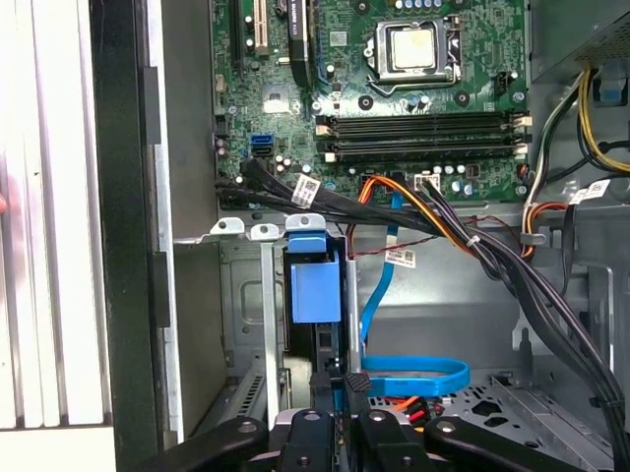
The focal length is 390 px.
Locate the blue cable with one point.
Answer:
(417, 385)

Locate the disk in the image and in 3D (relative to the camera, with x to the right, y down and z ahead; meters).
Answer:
(316, 280), at (0.001, 0.017, 0.171)

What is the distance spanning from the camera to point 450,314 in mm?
327

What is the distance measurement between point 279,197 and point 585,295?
25.6cm

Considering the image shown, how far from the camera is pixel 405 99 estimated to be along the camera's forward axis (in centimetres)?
30.5

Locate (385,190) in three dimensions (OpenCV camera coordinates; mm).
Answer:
(56, -40, 305)

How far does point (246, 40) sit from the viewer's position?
0.304 m

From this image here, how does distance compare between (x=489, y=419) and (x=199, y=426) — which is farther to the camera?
(x=489, y=419)

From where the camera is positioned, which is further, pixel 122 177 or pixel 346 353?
pixel 346 353

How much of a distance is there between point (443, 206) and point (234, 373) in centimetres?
21.5

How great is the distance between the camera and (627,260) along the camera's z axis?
207 mm

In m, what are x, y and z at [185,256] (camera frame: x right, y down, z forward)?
(-0.079, 0.009, 0.241)

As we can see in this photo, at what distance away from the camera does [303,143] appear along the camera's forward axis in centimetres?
30.7

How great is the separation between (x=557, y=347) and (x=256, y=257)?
0.220m

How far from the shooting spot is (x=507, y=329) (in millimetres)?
325

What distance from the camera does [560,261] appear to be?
0.254m

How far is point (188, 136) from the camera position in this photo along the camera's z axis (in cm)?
23.7

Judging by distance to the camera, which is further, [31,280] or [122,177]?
[31,280]

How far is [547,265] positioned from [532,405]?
103mm
